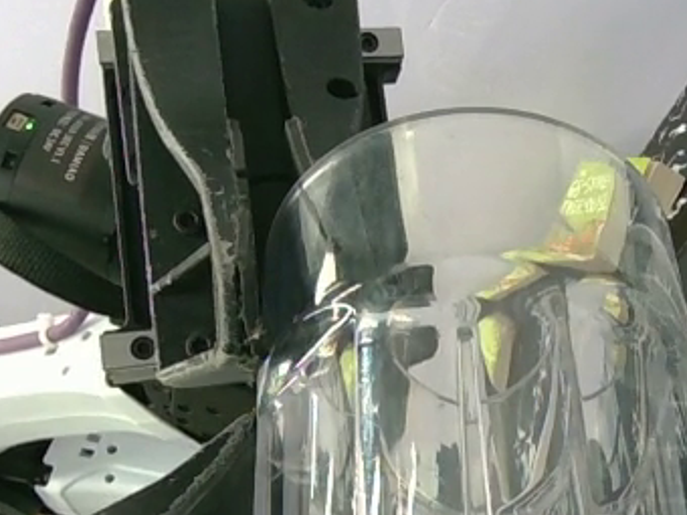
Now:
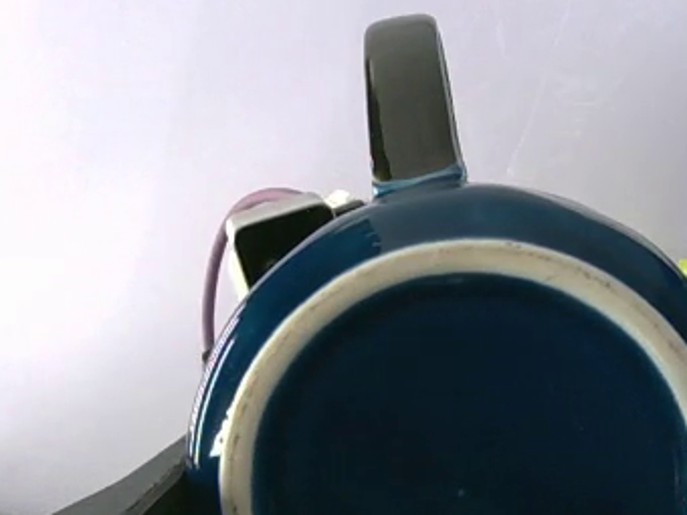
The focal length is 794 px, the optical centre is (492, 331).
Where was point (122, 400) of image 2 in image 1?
out of view
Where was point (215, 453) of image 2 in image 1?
moved
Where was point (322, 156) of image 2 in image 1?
out of view
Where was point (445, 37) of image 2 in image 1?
out of view
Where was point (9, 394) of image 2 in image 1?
out of view
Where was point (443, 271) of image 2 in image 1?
moved
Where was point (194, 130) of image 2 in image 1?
out of view
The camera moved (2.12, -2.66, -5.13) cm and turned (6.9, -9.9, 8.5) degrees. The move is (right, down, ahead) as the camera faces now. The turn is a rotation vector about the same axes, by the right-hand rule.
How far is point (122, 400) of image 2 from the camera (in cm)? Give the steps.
Match in image 1: out of view, so can't triangulate
Depth ≈ 79.8 cm
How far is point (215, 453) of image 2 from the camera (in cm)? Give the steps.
Match in image 1: it moved, so can't triangulate
Depth ≈ 10.7 cm
